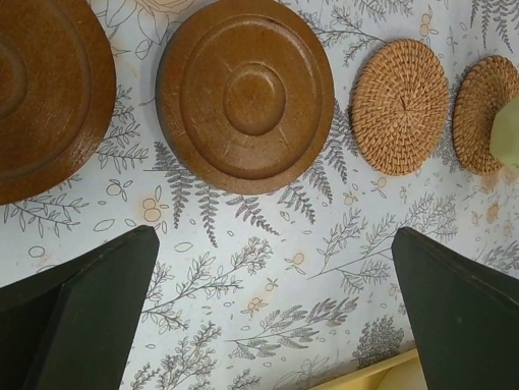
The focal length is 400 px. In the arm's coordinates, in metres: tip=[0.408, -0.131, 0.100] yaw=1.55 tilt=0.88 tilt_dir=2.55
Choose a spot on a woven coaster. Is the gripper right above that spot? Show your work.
Woven coaster: pixel (401, 90)
Spot straight below the gripper: (189, 195)
Offset right in the image ≈ 0.157 m
Offset up in the image ≈ 0.063 m
Image right, in the arm's axes = (cos(yaw), sin(yaw)) = (cos(1.55), sin(1.55)) = (0.021, 1.000)
Image up, in the arm's axes = (-sin(yaw), cos(yaw)) = (-1.000, 0.021)
Move = offset right × image right + offset up × image up = 0.157 × (0.021, 1.000) + 0.063 × (-1.000, 0.021) = (-0.060, 0.158) m
Goal = tip + move = (0.408, -0.131) + (-0.060, 0.158) = (0.348, 0.027) m
Distance to move = √((-0.060)² + 0.158²) = 0.169 m
Lined up (within 0.02 m)? 0.169 ≥ 0.02, so no
